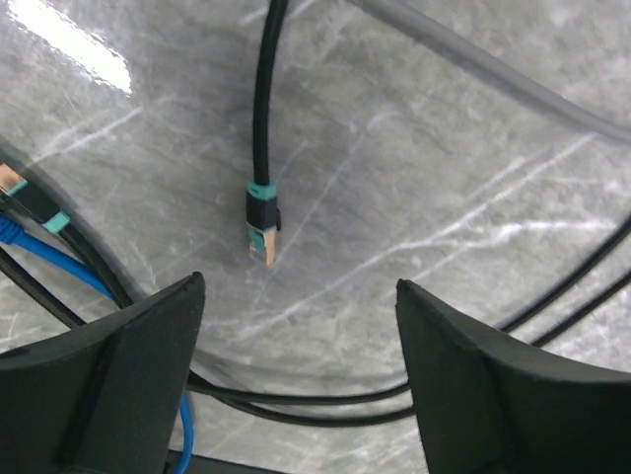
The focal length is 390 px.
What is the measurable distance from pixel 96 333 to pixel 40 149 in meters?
0.10

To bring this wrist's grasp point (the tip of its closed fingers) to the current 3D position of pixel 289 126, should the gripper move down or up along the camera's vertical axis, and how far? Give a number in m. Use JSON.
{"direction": "up", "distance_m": 0.065}

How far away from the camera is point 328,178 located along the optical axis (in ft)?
0.59

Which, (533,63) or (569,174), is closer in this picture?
(533,63)

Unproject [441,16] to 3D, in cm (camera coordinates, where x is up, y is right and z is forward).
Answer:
(8.8, 5.0, 15.1)

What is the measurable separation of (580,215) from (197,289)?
225 millimetres

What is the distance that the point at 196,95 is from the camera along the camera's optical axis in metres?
0.15

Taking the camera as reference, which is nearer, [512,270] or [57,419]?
[57,419]

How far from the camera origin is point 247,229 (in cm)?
18.2

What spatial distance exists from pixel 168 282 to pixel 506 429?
0.551 feet

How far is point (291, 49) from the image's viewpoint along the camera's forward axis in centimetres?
14.6

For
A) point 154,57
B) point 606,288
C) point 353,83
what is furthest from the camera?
point 606,288

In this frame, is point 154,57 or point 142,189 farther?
point 142,189

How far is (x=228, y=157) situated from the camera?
6.48 inches

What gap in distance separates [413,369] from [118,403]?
8.3 centimetres

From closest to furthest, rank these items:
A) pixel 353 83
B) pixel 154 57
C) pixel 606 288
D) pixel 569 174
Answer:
pixel 154 57 < pixel 353 83 < pixel 569 174 < pixel 606 288

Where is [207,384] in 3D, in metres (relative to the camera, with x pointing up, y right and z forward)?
(-0.084, -0.062, 0.222)

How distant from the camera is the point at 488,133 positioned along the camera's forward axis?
0.608 ft

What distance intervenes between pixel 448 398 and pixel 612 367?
365mm

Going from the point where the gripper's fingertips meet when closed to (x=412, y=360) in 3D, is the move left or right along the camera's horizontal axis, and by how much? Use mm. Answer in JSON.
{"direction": "right", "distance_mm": 37}

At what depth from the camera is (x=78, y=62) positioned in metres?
0.13

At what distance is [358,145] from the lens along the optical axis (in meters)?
0.17

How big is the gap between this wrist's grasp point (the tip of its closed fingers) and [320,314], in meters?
0.09

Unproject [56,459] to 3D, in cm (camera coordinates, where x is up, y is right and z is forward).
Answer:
(-4.0, -4.7, 7.0)

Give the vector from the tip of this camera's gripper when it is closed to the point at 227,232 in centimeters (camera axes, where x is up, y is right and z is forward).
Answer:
(2.1, -3.6, 3.5)

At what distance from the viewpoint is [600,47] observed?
17.3cm

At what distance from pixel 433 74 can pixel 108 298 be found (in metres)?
0.18
